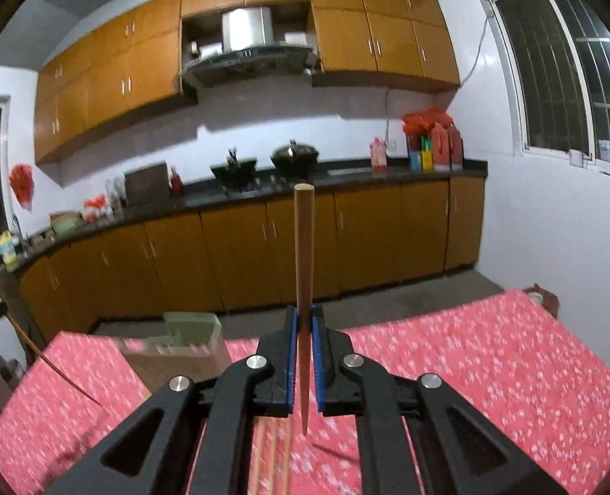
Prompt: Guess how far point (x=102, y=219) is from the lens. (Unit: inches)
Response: 57.7

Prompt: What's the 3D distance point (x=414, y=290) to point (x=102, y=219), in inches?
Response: 93.6

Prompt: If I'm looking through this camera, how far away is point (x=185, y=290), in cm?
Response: 145.7

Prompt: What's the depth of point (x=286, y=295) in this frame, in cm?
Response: 155.0

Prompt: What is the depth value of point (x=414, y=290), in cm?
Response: 158.7

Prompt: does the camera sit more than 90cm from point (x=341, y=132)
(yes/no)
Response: yes

